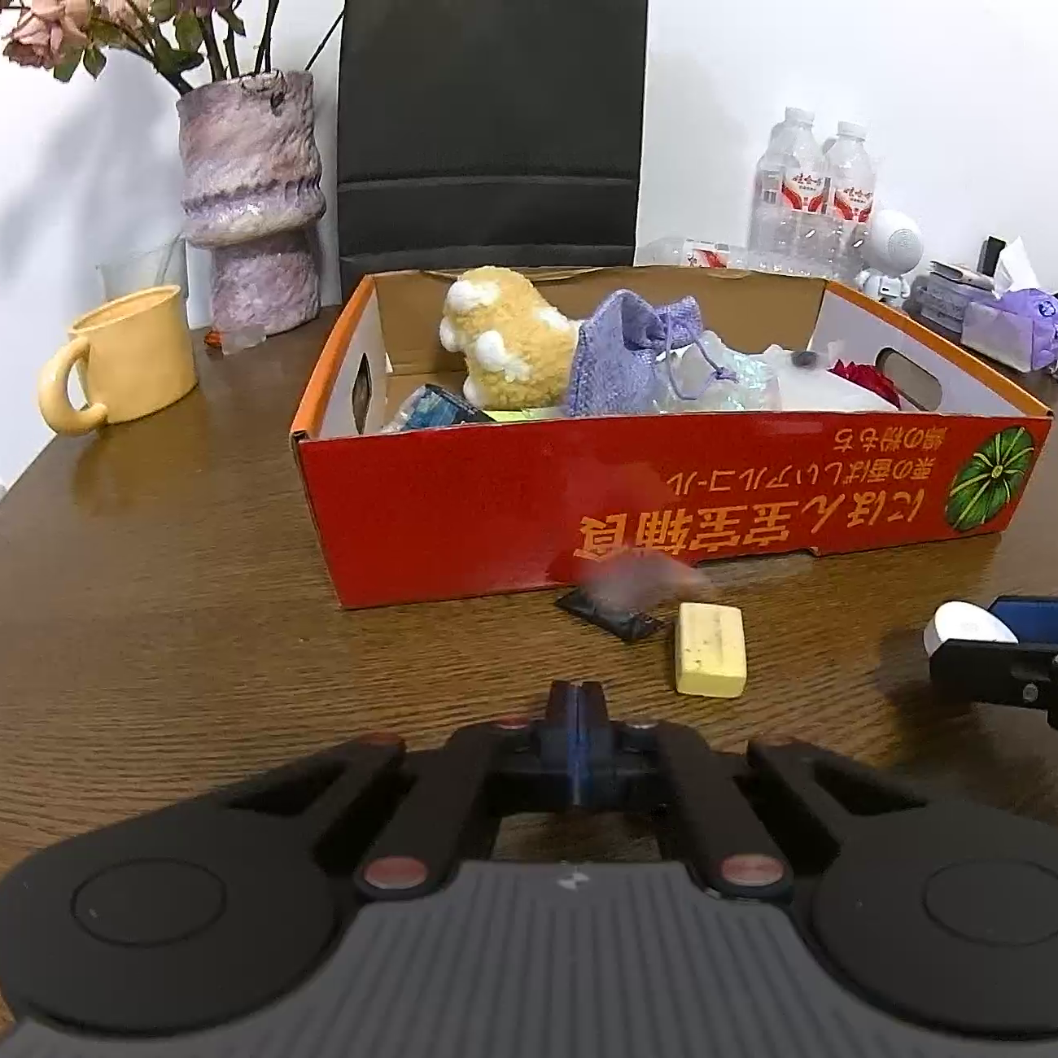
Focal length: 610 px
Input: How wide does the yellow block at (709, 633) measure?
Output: Roughly 2.2 centimeters.
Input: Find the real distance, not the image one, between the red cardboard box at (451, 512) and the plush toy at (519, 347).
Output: That's roughly 13.0 centimeters.
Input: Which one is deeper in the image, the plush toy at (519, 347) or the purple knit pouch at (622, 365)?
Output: The plush toy, it's more distant.
